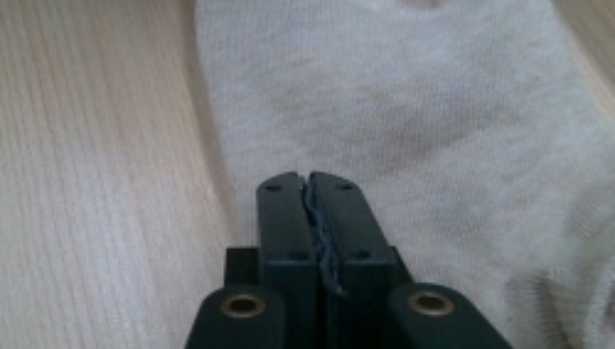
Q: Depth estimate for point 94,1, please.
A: about 0.142 m
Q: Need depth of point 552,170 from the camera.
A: about 0.120 m
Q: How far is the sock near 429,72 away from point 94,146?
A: about 0.081 m
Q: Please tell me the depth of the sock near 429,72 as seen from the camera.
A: about 0.128 m
